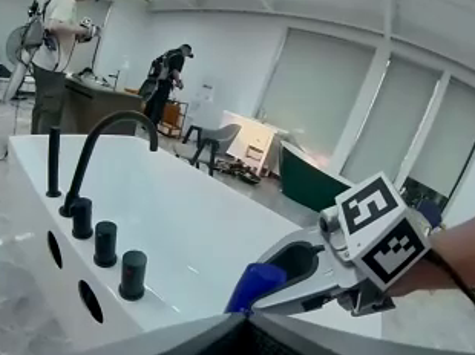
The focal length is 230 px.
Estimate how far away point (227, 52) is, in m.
3.997
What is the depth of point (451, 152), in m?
2.624
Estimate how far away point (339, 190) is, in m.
2.883
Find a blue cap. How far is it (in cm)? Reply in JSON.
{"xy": [253, 286], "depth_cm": 25.0}
